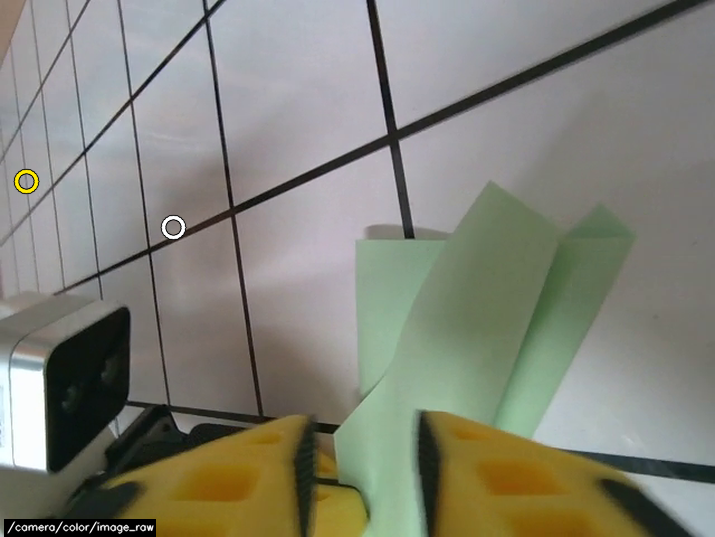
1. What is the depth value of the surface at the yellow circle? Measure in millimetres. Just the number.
490
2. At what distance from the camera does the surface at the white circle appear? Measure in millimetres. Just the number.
255
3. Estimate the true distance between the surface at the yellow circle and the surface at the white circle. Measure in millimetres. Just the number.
363
